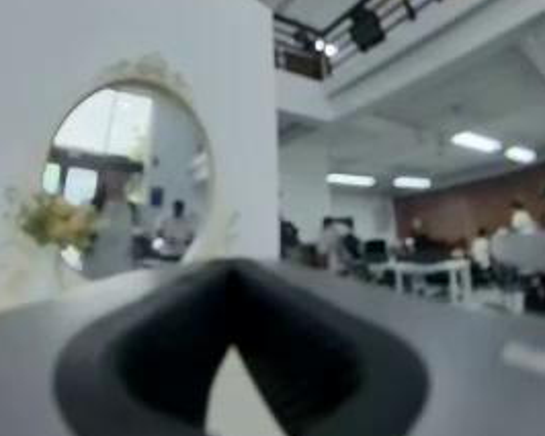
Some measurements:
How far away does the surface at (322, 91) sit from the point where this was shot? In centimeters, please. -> Maybe 320.5 centimeters.
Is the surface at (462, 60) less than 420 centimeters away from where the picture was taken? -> yep
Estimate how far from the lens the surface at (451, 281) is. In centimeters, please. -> 520.1 centimeters or so.
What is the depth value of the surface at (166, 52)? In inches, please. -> The surface at (166, 52) sits about 31.3 inches away.
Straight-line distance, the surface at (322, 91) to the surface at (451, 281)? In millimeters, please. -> They're about 4043 millimeters apart.
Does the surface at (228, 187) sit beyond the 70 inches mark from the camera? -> nope
